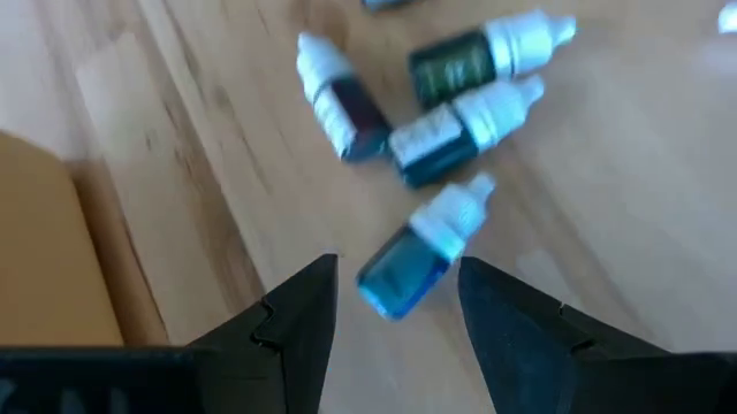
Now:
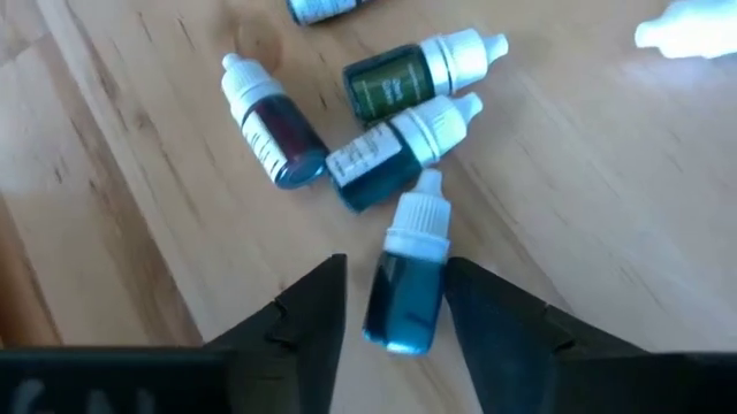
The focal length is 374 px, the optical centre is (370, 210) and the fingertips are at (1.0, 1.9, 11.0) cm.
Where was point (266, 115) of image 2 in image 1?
[336, 92]
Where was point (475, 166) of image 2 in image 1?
[531, 148]
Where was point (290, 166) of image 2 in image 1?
[356, 141]
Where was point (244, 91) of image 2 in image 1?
[317, 69]
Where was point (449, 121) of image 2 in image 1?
[509, 106]
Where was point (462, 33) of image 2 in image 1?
[528, 21]
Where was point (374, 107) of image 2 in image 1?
[436, 89]
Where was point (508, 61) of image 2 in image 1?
[573, 43]
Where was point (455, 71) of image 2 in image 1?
[518, 57]
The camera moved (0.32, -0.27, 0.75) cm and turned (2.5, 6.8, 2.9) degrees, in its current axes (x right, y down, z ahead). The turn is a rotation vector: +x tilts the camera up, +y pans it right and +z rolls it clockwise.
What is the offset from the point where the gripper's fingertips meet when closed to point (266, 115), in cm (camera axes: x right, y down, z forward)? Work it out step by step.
Match in image 1: (336, 92)
Lens distortion: small
With the camera's turn undone = (336, 92) rotated by (-2.5, -6.8, -2.9) degrees = (286, 111)
Disparity in x = 286 - 266 = 20 px
Pixels from centre = 286 - 370 = -84 px
Depth = (focal length × move right - pixels from centre × move ahead) / disparity = (374 × 0.32 - (-84) × 0.75) / 20 = (119.68 - (-63)) / 20 = 182.68 / 20 = 9.1 cm
Right of the camera = (x - centre x) × depth / focal length = (266 - 370) × 9.1 / 374 = -2.5 cm
Down from the camera = (y - centre y) × depth / focal length = (115 - 210) × 9.1 / 374 = -2.3 cm
Offset = (right, down, depth) - fingertips = (-2.5, -2.3, 9.1) - (1.0, 1.9, 11.0) = (-3.5, -4.2, -1.9) cm
If I closed now, would that point be between the fingertips? no
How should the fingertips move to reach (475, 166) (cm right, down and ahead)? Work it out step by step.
Match in image 1: (531, 148)
Lens distortion: small
With the camera's turn undone = (531, 148) rotated by (-2.5, -6.8, -2.9) degrees = (477, 160)
Disparity in y = 160 - 166 = -6 px, too small to triangulate
Depth by eye ≈ 10.5 cm
Right of the camera = (x - centre x) × depth / focal length = (475 - 370) × 10.5 / 374 = 2.9 cm
Down from the camera = (y - centre y) × depth / focal length = (166 - 210) × 10.5 / 374 = -1.2 cm
Offset = (right, down, depth) - fingertips = (2.9, -1.2, 10.5) - (1.0, 1.9, 11.0) = (1.9, -3.1, -0.5) cm
If I closed now, would that point be between the fingertips? no
